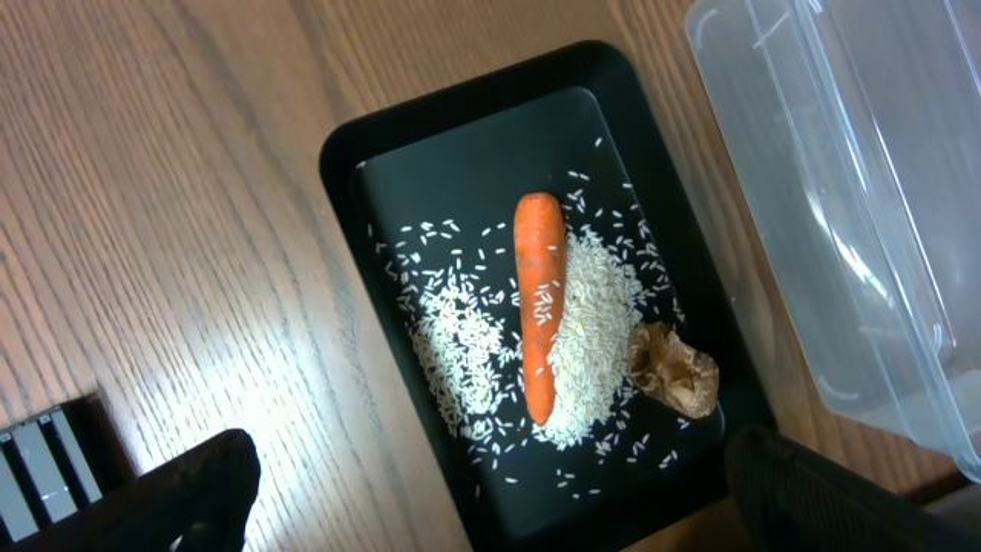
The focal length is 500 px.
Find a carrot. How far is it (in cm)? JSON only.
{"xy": [537, 299], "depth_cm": 28.7}
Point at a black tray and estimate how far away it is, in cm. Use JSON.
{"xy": [345, 161], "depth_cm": 28.9}
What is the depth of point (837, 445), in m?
0.33
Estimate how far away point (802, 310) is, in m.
0.32
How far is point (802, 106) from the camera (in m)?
0.26
